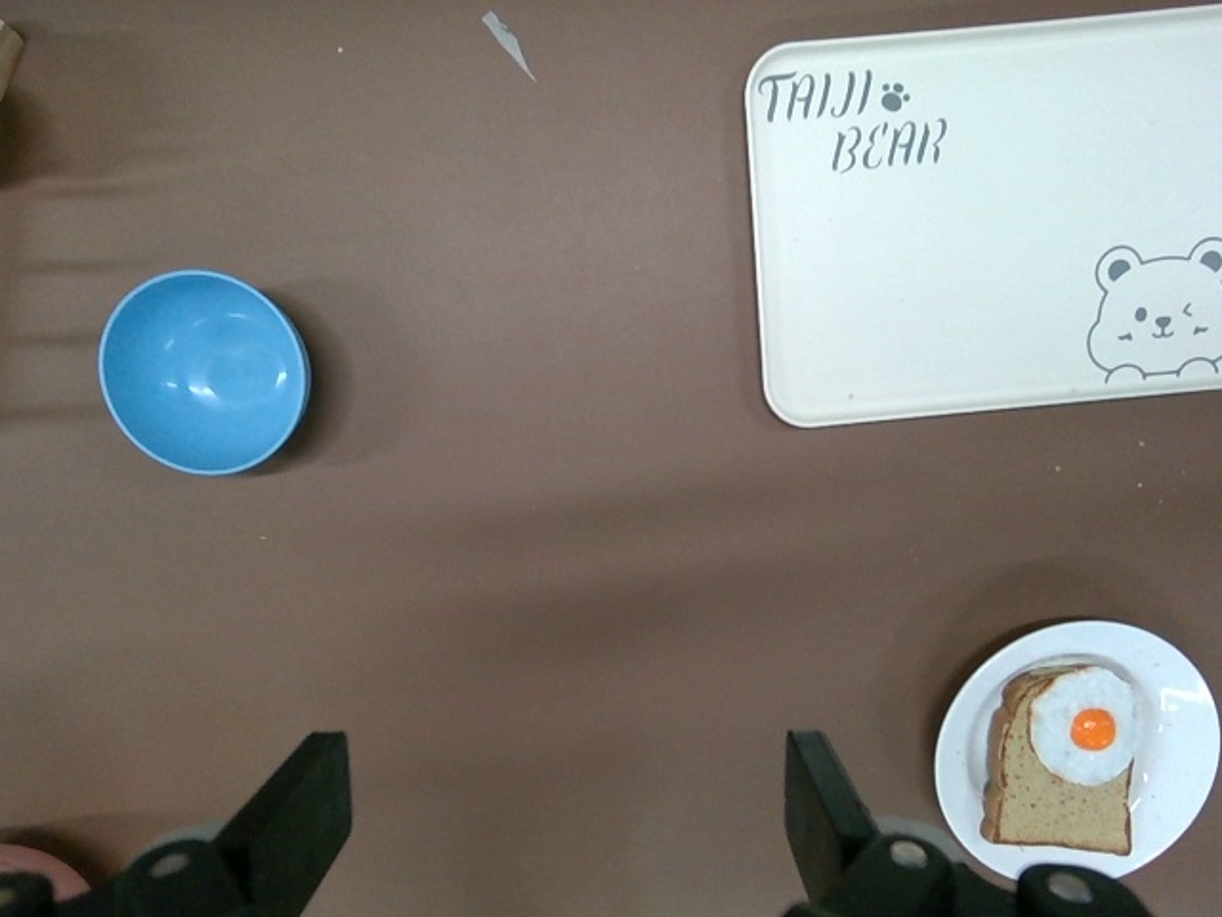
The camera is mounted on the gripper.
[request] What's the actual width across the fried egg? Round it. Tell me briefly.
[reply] Just about 8 cm.
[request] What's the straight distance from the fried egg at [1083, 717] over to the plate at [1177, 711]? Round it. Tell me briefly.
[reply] Somewhere around 9 cm.
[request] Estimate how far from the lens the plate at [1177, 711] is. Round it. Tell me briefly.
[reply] I'd say 58 cm.
